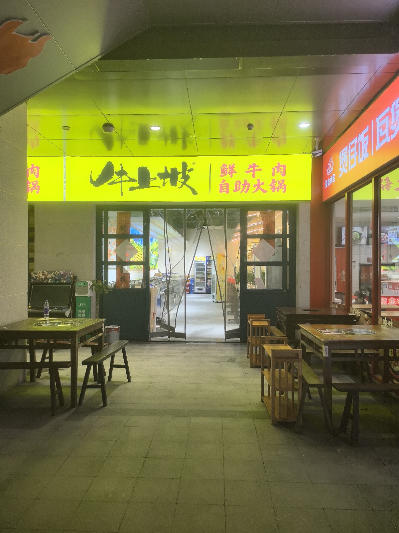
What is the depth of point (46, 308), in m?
5.19
